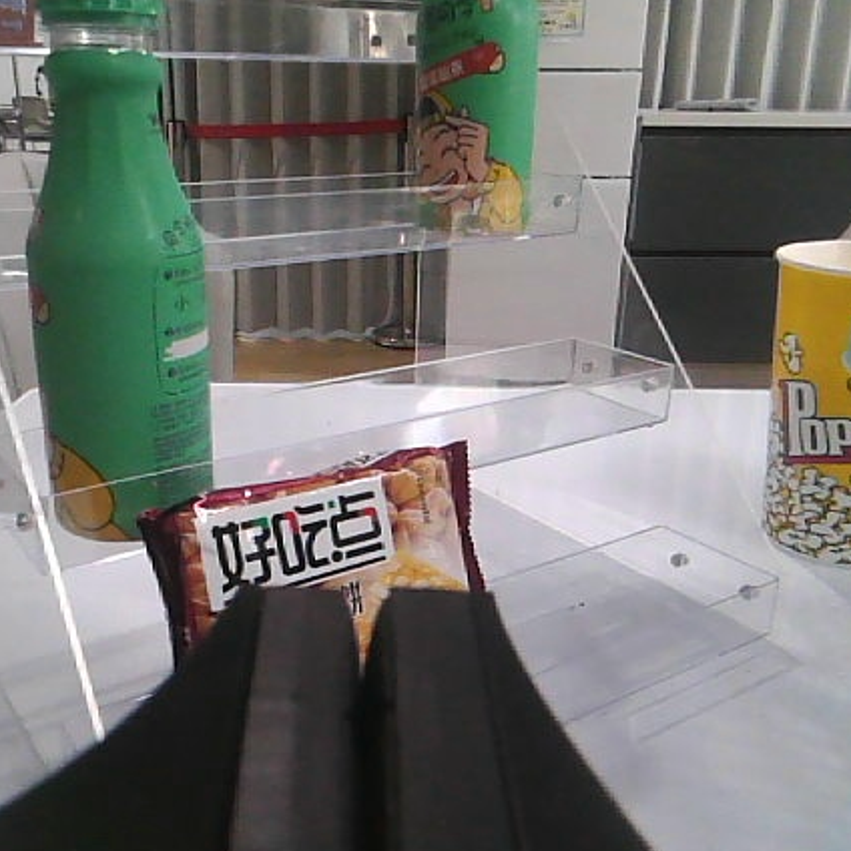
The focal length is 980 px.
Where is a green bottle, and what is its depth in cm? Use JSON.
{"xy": [115, 277], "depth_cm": 35.4}
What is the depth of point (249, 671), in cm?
9.5
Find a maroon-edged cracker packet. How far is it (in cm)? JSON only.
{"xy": [328, 532], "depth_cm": 37.6}
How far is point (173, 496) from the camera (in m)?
0.381
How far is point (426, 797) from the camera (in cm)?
7.7
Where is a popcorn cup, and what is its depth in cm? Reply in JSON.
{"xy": [847, 402], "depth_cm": 55.0}
